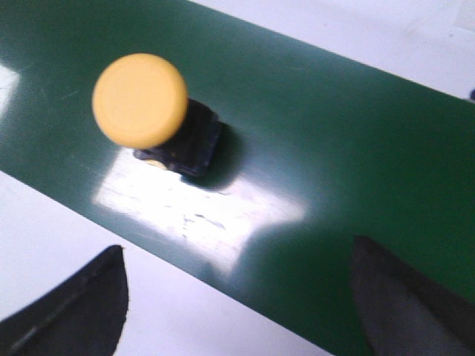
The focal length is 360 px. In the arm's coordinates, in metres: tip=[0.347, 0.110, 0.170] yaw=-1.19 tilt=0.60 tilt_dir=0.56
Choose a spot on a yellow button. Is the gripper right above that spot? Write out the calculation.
Yellow button: at (139, 96)
Going straight down, the gripper lands at: (263, 263)
Gap right in the image ≈ -0.037 m
Gap up in the image ≈ 0.061 m
Image right, in the arm's axes = (cos(yaw), sin(yaw)) = (cos(-1.19), sin(-1.19)) = (0.372, -0.928)
Image up, in the arm's axes = (-sin(yaw), cos(yaw)) = (0.928, 0.372)
Move = gap right * image right + gap up * image up = -0.037 * (0.372, -0.928) + 0.061 * (0.928, 0.372) = (0.043, 0.057) m
New position = tip + move = (0.347, 0.110) + (0.043, 0.057) = (0.390, 0.167) m
Distance to move = sqrt(0.043^2 + 0.057^2) = 0.071 m
Lined up (within 0.02 m)? 0.071 >= 0.02, so no
